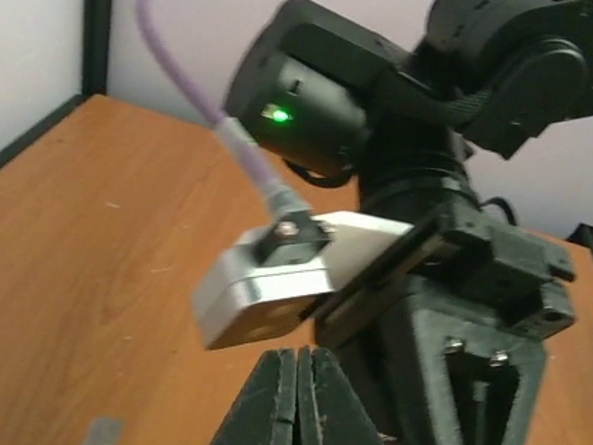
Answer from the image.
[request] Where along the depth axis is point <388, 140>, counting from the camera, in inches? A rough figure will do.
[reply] Depth: 11 inches.
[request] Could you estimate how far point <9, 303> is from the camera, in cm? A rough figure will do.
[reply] About 46 centimetres.
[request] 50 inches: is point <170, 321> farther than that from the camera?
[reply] No.
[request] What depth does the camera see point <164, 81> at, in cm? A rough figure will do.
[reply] About 78 centimetres.
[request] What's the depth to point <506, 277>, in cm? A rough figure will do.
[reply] It's about 20 centimetres away.
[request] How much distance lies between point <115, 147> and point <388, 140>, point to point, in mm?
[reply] Somewhere around 485 millimetres.
